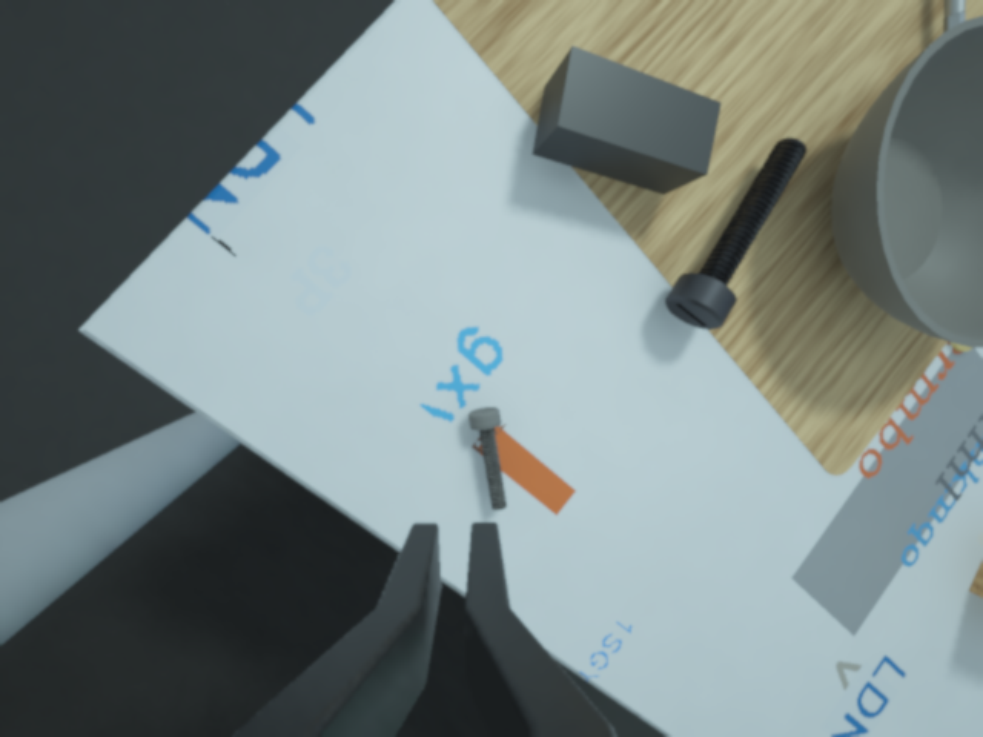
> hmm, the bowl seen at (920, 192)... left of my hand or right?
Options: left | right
right
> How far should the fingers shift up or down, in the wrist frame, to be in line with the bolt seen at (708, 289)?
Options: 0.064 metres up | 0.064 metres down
0.064 metres up
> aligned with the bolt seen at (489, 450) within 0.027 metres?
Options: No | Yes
Yes
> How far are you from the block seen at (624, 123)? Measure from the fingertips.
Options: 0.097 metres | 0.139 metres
0.139 metres
